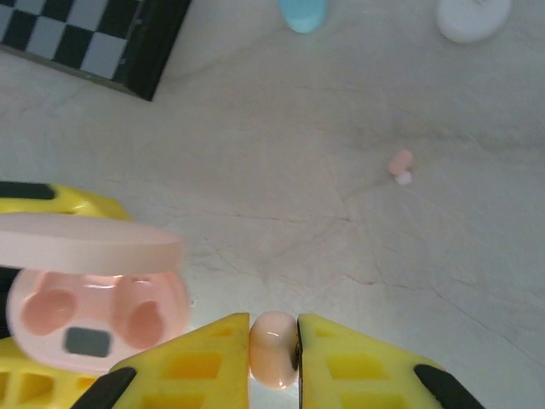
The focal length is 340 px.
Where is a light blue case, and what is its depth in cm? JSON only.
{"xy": [303, 14], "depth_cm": 28.4}
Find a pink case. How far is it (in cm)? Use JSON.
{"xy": [99, 296], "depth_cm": 10.8}
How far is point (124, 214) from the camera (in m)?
0.142
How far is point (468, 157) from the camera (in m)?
0.258
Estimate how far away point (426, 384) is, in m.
0.057
